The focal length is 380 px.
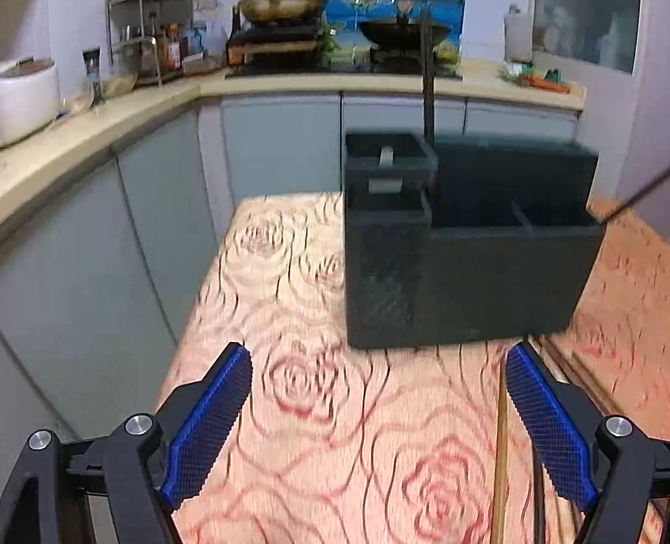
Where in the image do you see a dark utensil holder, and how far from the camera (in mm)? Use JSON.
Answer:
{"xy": [470, 266], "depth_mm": 261}

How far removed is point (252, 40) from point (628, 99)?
1.130 metres

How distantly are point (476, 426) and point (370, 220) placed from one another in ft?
0.542

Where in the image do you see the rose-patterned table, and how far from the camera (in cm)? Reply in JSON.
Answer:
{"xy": [352, 489], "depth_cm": 21.7}

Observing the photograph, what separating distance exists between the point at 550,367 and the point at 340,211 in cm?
33.7

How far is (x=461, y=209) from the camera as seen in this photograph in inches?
11.05

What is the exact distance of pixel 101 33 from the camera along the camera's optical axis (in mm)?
929

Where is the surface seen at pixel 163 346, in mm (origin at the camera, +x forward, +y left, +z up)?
(931, 458, -200)

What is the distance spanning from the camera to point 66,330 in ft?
1.802

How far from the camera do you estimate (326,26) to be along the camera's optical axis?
133.8 cm

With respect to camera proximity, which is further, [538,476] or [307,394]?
[307,394]

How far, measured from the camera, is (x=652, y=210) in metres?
0.817

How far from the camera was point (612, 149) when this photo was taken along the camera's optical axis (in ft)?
2.637

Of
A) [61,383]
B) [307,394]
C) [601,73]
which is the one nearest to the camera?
[307,394]

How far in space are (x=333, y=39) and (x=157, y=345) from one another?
131.1 cm

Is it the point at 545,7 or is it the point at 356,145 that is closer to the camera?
the point at 356,145

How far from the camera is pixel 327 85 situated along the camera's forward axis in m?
0.990

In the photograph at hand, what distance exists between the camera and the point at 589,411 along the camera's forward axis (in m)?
0.073

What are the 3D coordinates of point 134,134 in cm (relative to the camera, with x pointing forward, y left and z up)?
(73.6, 46.1, 29.9)
